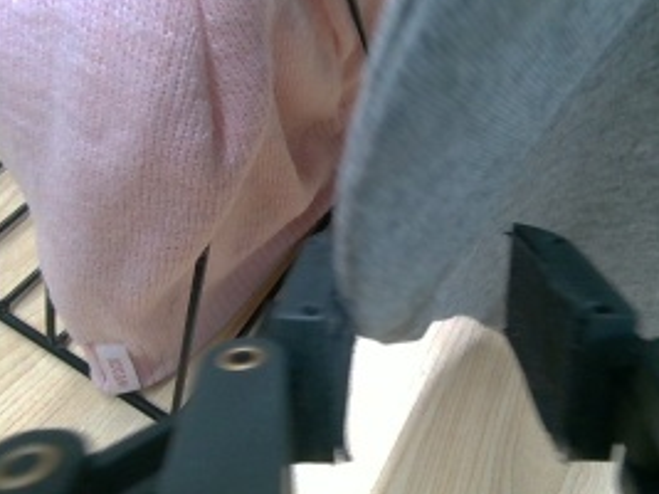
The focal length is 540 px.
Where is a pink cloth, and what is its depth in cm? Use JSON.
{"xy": [156, 62], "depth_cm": 11.1}
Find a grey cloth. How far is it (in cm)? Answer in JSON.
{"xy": [633, 97], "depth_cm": 12.5}
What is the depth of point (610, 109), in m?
0.127
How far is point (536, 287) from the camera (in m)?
0.095
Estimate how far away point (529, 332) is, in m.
0.102
